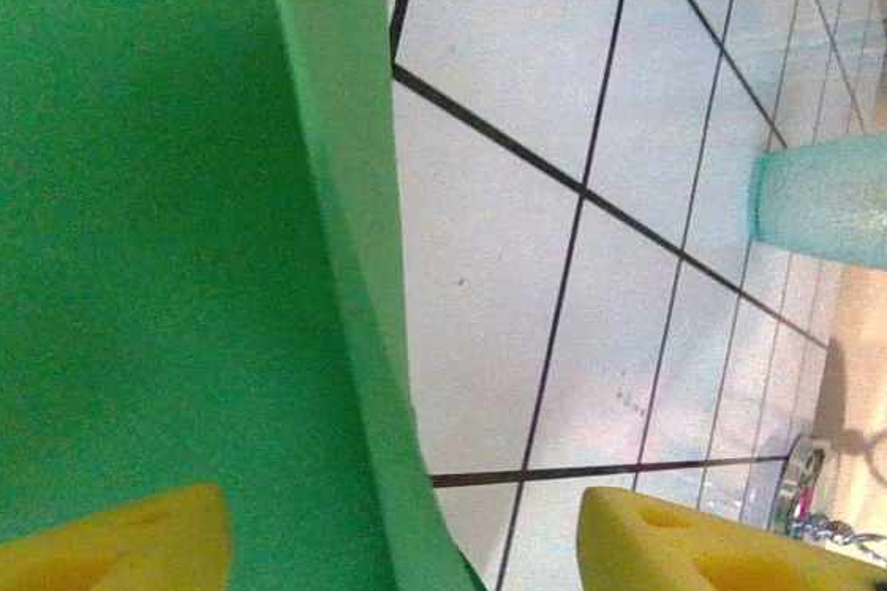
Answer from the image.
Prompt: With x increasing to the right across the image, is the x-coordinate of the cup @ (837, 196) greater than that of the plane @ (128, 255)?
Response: yes

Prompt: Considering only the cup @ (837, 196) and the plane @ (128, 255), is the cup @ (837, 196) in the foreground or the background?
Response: the background

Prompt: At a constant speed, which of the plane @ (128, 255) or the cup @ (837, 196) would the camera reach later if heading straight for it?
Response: the cup

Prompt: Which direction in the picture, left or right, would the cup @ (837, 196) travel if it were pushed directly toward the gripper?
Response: left

